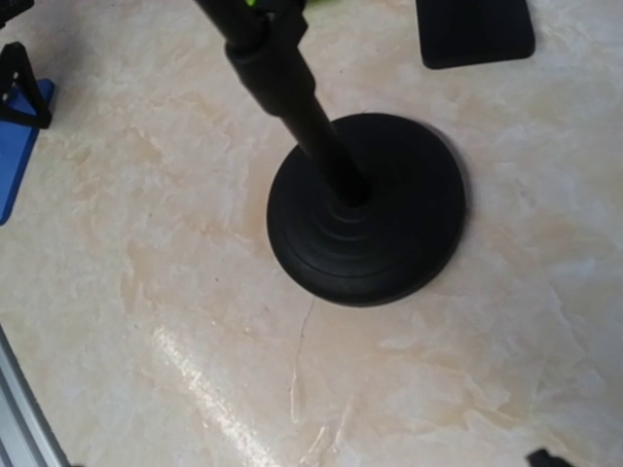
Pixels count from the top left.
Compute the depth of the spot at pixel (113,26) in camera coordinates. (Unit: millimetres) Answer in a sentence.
From the lens, the spot at pixel (113,26) is about 428 mm away.
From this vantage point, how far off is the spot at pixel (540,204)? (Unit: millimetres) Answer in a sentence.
In camera coordinates, the spot at pixel (540,204) has a depth of 247 mm.
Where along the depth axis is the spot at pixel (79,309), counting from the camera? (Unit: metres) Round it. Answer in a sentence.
The z-distance from the camera to the spot at pixel (79,309) is 0.33 m.
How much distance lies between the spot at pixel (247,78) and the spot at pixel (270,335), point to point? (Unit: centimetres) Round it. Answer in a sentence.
A string stretched from the spot at pixel (247,78) to the spot at pixel (270,335) would measure 16 cm.
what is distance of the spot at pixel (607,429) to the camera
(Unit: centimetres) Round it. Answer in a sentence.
In camera coordinates, the spot at pixel (607,429) has a depth of 20 cm.
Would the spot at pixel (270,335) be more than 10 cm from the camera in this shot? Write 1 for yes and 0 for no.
1
